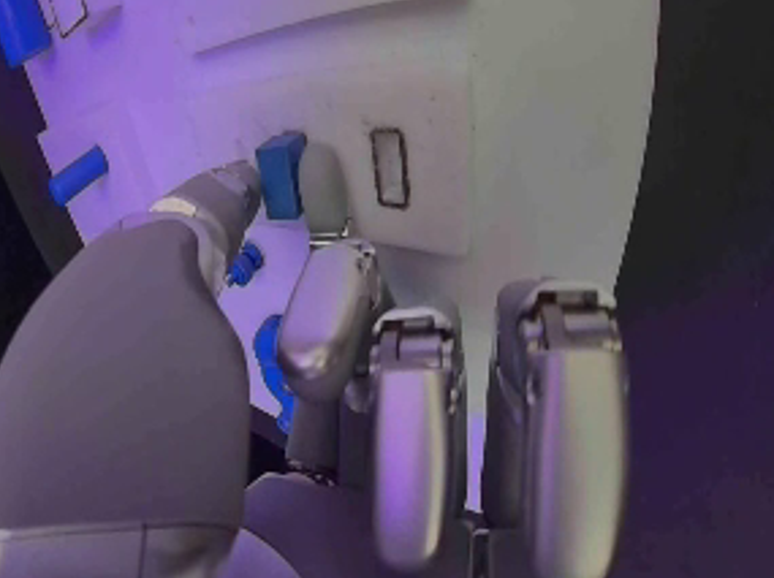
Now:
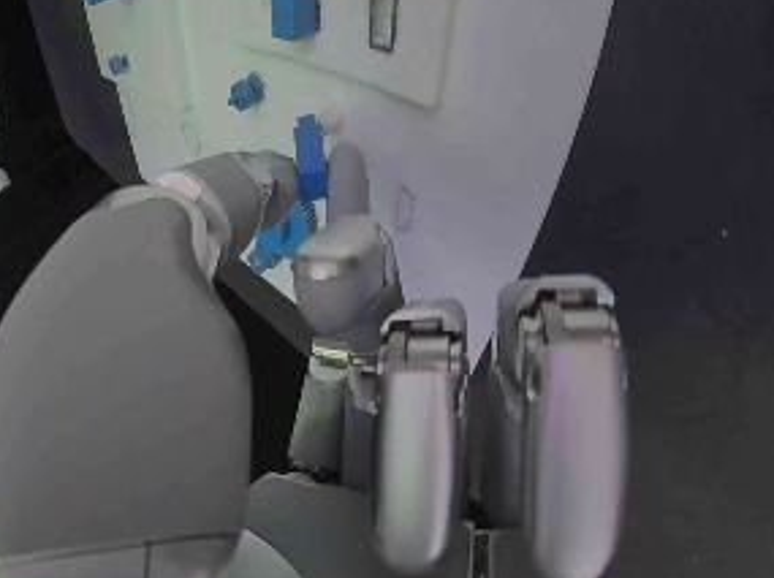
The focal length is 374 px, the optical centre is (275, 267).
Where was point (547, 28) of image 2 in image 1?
[581, 138]
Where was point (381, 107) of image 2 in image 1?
[401, 263]
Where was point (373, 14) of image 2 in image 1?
[378, 170]
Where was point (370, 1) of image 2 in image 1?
[373, 156]
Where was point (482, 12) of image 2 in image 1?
[505, 139]
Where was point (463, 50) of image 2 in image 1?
[488, 186]
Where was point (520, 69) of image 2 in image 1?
[555, 190]
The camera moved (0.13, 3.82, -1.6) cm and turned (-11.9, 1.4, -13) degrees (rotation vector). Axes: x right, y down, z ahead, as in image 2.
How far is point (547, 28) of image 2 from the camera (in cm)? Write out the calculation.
Match in image 1: (581, 138)
Lens distortion: too large to triangulate
Depth by eye ≈ 9.6 cm
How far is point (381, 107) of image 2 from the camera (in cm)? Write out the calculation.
Match in image 1: (401, 263)
Lens distortion: too large to triangulate
Depth by eye ≈ 16.1 cm
